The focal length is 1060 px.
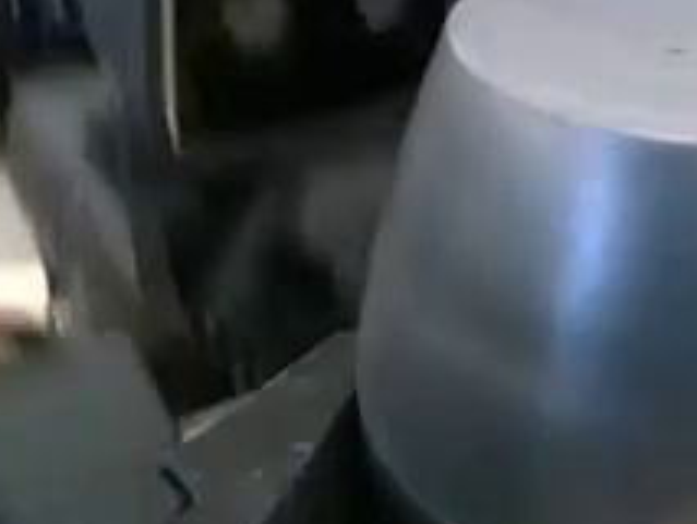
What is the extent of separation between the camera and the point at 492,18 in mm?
75

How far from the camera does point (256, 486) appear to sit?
0.244ft

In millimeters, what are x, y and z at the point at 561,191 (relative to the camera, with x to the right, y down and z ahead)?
(13, -4, 65)

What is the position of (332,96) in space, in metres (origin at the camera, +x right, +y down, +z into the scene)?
(-0.002, -0.024, 0.158)

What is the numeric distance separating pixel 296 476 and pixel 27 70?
0.168 m

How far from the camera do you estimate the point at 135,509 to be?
0.072 m

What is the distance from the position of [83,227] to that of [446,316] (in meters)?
0.116

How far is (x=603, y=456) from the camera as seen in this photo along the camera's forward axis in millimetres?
69

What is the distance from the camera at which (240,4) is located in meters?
0.141

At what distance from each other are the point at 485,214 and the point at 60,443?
59 mm

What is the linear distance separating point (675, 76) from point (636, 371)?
19mm

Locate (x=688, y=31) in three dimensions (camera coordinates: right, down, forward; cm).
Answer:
(2.4, -1.6, 7.3)

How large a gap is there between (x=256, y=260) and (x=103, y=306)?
0.031 m

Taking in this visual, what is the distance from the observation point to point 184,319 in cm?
15.2

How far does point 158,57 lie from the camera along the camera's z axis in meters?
0.142

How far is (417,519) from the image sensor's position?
0.080m

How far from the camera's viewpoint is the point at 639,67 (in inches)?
2.69
